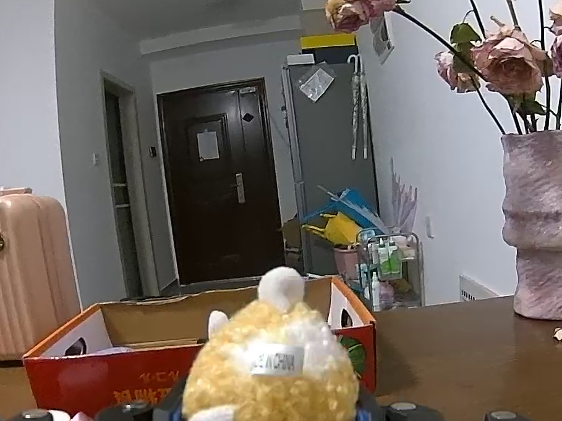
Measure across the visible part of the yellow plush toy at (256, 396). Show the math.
True size ≈ 4.2 cm
Endpoints: (186, 385), (354, 412)
Size in pixels = √((354 − 186)² + (412 − 385)²) = 170 px
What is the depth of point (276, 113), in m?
4.714
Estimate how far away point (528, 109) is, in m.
0.461
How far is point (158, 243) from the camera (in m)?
4.613
